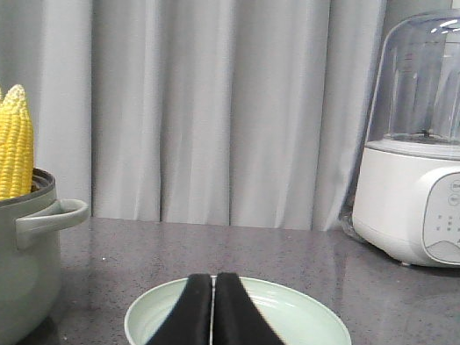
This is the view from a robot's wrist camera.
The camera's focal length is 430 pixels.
hand-cam up/down offset from the tool axis to the white plate at pixel (313, 333) (m; count up as positive):
-0.193
the white plate at pixel (313, 333) horizontal offset from tool tip (m; positive means right):
0.094
TCP to the white plate at pixel (313, 333) along tool axis (m):
0.231
